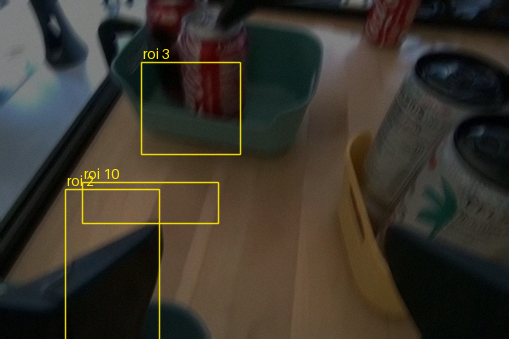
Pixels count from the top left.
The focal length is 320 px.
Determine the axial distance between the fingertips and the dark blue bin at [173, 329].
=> about 2.5 inches
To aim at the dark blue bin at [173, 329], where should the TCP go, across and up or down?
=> left by 1.9 inches, down by 4.0 inches
